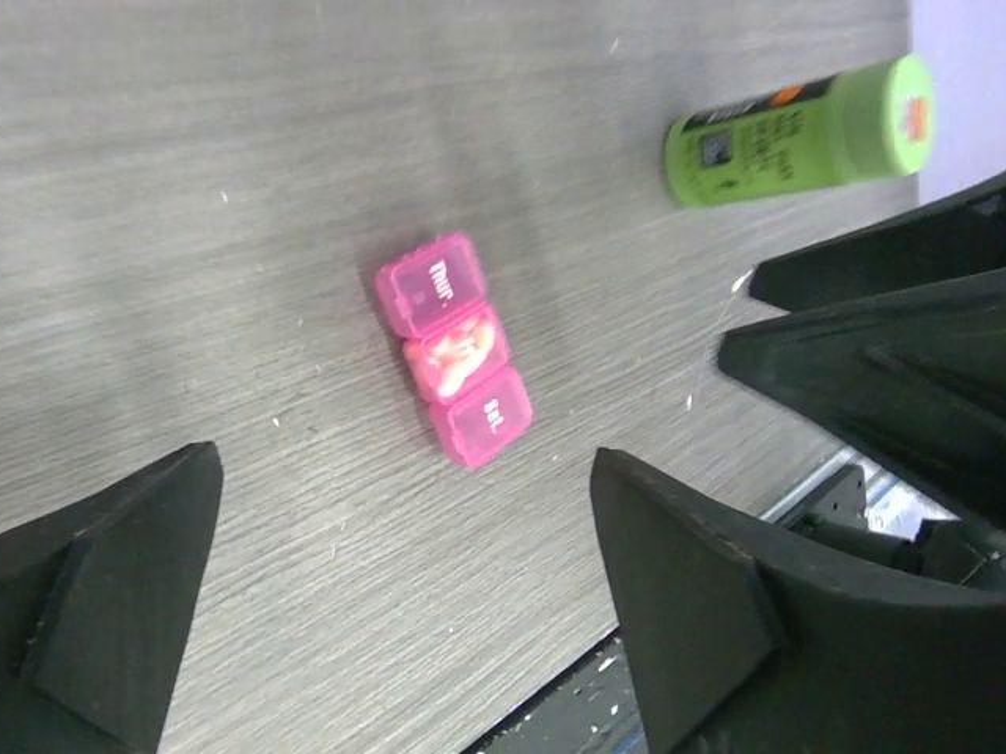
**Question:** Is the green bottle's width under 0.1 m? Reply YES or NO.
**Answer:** YES.

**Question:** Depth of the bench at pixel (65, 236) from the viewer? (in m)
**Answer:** Approximately 0.20 m.

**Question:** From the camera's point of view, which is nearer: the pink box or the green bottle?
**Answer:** The pink box.

